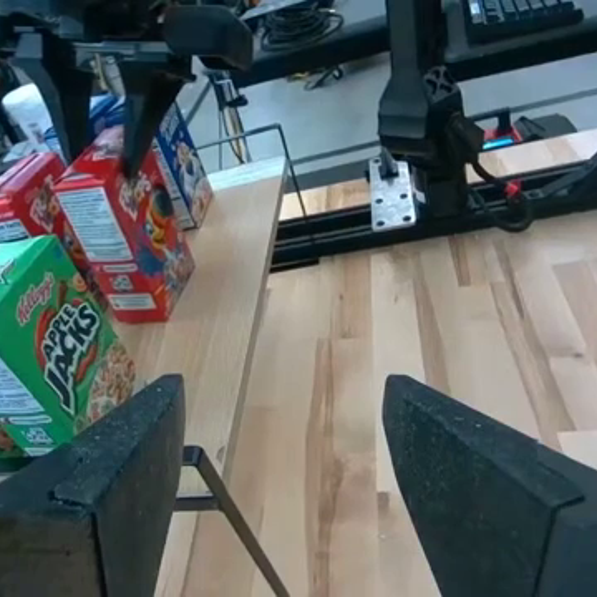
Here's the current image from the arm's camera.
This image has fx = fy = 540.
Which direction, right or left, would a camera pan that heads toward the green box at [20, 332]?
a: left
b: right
a: left
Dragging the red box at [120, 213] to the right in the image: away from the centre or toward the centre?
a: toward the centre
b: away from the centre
a: toward the centre
